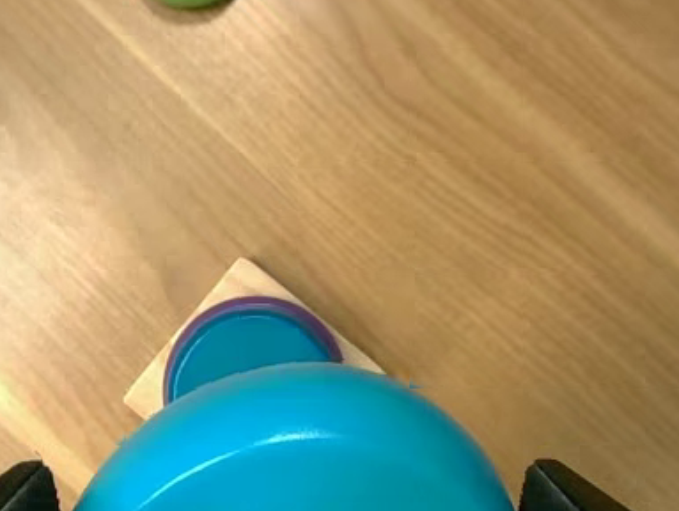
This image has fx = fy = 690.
- camera range to the point at (671, 352) (cm): 35
- sensor-to-point at (316, 281) distance (cm): 33
- range the point at (187, 417) to the point at (454, 165) (cm): 28
- closer: the point at (454, 165) or the point at (187, 417): point at (187, 417)
- camera-to-point at (546, 23) distance (cm): 35
